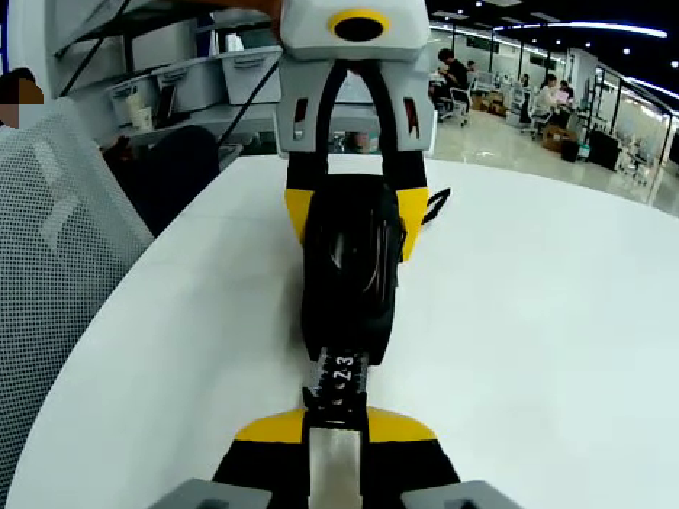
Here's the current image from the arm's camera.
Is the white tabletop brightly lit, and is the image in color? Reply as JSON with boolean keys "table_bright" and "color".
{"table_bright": true, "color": true}
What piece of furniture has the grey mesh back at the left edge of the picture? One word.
Chair
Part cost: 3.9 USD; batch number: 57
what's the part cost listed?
3.9 USD
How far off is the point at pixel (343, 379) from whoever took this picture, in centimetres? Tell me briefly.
Approximately 12.3 cm.
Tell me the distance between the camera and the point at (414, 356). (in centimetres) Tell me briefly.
About 17.2 cm from the camera.
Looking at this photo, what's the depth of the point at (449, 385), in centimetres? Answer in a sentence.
The camera is 15.5 cm from the point at (449, 385).
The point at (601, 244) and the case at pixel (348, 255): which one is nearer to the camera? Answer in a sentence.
The case at pixel (348, 255) is closest.
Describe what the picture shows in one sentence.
Grippers with yellow and black fingers hold a black object over a white table, with shelves of bins and people in an office behind.
